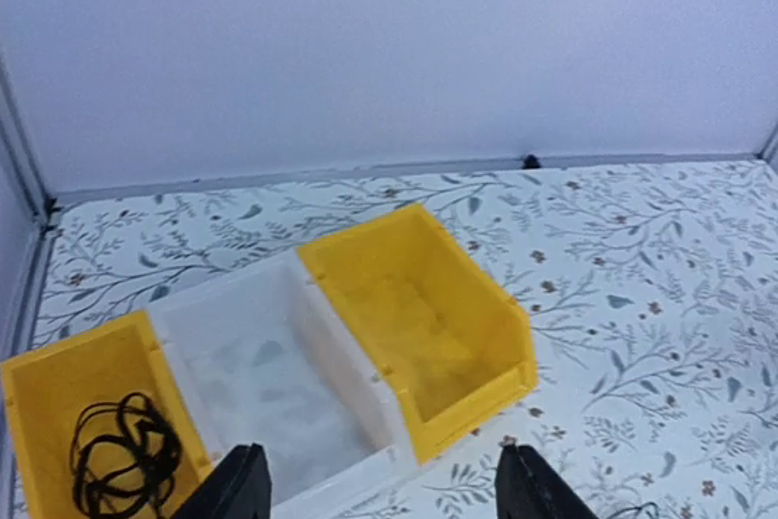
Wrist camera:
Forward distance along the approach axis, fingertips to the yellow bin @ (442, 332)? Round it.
28 cm.
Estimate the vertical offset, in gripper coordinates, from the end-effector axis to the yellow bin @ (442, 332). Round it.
19 cm down.
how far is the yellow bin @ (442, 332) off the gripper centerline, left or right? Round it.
5 cm to the right.
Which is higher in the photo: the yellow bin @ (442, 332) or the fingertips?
The yellow bin @ (442, 332).
